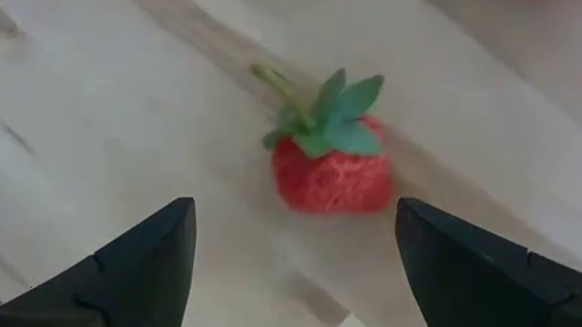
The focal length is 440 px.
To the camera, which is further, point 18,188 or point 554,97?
point 18,188

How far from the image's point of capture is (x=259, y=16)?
13.4cm

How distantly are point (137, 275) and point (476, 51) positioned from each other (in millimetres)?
112

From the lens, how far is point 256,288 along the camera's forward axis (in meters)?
0.147

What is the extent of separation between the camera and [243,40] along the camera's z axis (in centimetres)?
13.6

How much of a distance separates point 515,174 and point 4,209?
17.1 cm

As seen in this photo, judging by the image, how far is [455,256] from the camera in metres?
0.084

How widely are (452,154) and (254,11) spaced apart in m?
0.075

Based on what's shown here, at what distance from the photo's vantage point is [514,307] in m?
0.069

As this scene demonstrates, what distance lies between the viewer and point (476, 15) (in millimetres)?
128

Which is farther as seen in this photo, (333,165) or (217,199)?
(217,199)

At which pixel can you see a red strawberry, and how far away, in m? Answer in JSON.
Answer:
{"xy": [331, 174], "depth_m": 0.110}

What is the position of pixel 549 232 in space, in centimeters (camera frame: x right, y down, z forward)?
(7.7, 2.0, 13.5)

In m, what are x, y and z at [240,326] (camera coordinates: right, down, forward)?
(-0.017, 0.055, 0.149)

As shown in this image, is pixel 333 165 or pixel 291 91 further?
pixel 291 91

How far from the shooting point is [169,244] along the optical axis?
3.18 inches

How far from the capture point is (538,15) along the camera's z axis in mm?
127

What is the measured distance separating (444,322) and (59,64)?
0.137 metres
